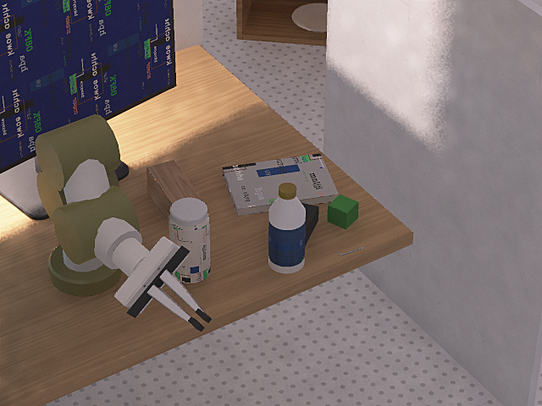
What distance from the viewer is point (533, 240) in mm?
3014

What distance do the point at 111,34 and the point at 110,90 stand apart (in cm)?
11.5

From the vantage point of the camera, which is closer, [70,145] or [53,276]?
[70,145]

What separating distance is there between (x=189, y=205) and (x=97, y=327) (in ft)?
0.813

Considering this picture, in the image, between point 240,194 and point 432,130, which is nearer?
point 240,194

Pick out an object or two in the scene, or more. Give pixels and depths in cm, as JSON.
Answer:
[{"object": "book", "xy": [267, 176], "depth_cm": 281.7}, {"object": "bottle", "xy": [286, 231], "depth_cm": 257.3}]

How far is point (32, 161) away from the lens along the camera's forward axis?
285.8 cm

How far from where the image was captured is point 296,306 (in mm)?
3562

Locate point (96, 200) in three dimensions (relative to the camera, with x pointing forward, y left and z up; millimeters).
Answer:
(2394, 269, 3)

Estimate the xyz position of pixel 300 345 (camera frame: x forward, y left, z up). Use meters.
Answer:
(3.461, -0.065, -0.318)

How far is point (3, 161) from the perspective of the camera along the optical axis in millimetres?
2714

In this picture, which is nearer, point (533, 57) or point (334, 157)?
point (533, 57)

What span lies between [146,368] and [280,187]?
38.33 inches

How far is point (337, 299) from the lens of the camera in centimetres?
358.1

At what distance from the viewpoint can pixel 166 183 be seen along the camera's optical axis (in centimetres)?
272.8

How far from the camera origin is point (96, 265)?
8.466 ft

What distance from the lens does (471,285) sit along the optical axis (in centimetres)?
326.4

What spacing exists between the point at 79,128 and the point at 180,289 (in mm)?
320
